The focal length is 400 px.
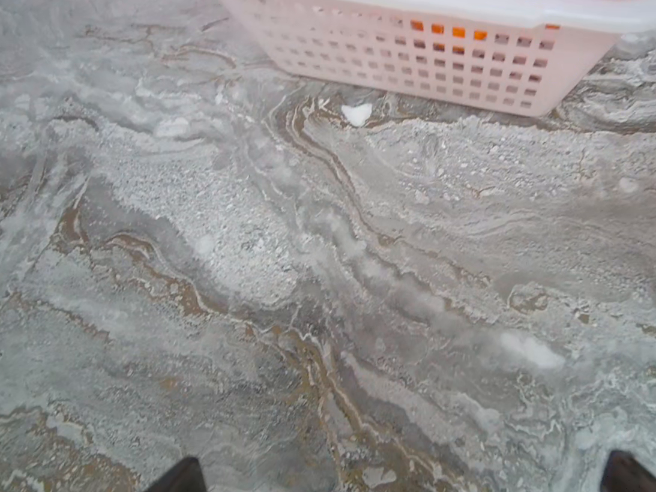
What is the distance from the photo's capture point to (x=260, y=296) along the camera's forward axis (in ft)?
0.80

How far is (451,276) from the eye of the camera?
0.722 ft

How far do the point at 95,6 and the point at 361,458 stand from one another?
0.39 m

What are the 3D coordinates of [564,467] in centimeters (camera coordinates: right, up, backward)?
(11.1, -9.8, -17.3)

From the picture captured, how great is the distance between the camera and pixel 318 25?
0.22 meters

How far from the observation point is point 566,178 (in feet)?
0.73

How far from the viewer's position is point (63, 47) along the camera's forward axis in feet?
1.19

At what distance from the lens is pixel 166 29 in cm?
34.7

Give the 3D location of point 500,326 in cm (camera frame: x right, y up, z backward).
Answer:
(9.2, -4.1, -20.3)

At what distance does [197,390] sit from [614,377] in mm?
216

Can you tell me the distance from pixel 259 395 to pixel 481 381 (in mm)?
115

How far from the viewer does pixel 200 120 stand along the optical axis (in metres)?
0.30

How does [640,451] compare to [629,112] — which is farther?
[629,112]

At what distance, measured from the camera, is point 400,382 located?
206 mm

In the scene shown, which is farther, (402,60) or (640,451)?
(402,60)

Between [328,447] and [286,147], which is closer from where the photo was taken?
[328,447]

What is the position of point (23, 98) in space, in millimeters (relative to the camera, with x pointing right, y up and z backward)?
(-219, 102, -348)

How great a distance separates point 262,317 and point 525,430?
0.490 ft

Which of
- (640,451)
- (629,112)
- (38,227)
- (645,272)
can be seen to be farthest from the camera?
(38,227)

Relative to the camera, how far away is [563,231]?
0.21m

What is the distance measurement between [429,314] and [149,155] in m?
0.21

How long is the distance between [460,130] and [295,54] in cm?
11.4

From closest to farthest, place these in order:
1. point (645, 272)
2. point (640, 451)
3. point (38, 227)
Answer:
point (640, 451) → point (645, 272) → point (38, 227)
